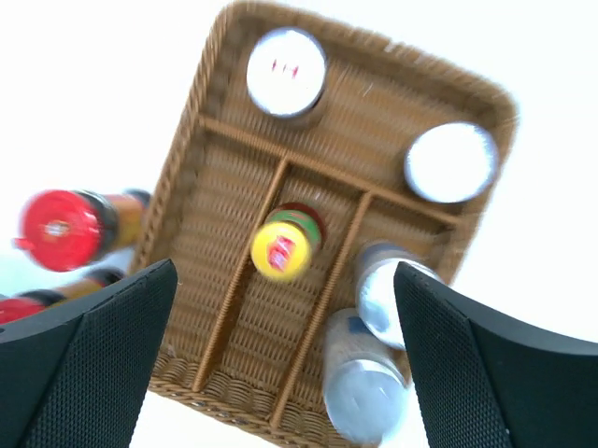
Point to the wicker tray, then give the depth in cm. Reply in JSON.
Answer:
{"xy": [192, 168], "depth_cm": 37.9}

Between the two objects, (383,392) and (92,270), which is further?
(92,270)

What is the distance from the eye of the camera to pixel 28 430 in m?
0.072

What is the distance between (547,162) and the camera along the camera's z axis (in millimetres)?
377

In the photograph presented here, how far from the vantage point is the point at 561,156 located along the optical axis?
375mm

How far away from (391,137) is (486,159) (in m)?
0.118

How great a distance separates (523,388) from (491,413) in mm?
15

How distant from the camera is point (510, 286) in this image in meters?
0.393

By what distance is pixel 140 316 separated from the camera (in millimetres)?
117

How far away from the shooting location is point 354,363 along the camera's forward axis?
256 millimetres

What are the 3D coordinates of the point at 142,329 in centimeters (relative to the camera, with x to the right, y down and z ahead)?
(-5.1, 3.3, 11.8)

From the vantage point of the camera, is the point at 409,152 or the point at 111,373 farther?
the point at 409,152

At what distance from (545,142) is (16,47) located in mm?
584

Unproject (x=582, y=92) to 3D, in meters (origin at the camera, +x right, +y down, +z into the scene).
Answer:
(0.287, -0.139, 0.367)

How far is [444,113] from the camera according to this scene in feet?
1.216

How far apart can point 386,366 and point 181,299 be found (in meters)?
0.253

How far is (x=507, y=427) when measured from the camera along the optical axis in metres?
0.072

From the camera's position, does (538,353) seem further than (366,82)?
No

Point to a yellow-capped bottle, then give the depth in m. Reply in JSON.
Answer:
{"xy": [281, 250], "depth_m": 0.207}
